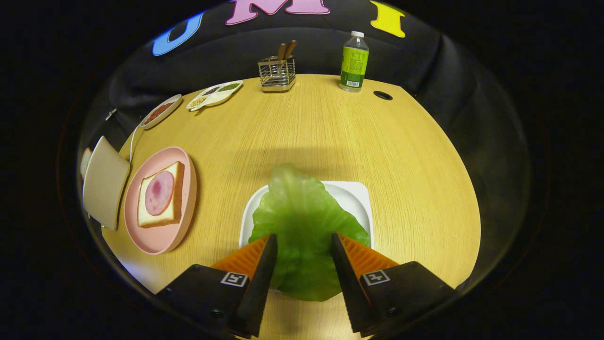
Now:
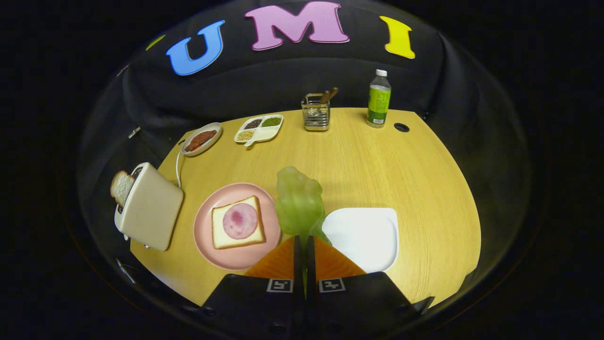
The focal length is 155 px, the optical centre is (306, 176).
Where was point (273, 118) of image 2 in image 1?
[232, 84]
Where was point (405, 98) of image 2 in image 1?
[391, 75]
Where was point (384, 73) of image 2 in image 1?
[361, 35]
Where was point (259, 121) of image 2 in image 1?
[218, 88]
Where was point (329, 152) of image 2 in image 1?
[282, 112]
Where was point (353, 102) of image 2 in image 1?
[327, 70]
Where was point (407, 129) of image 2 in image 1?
[390, 98]
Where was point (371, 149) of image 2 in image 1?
[339, 110]
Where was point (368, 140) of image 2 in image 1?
[337, 100]
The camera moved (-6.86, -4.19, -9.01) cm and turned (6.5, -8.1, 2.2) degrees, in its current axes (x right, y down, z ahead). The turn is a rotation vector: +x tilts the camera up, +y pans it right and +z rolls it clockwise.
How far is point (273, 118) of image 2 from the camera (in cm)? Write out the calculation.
Match in image 1: (232, 84)
Lens distortion: too large to triangulate
Depth by eye ≈ 53.2 cm
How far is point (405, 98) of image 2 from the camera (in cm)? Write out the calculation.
Match in image 1: (391, 75)
Lens distortion: too large to triangulate
Depth by eye ≈ 54.3 cm
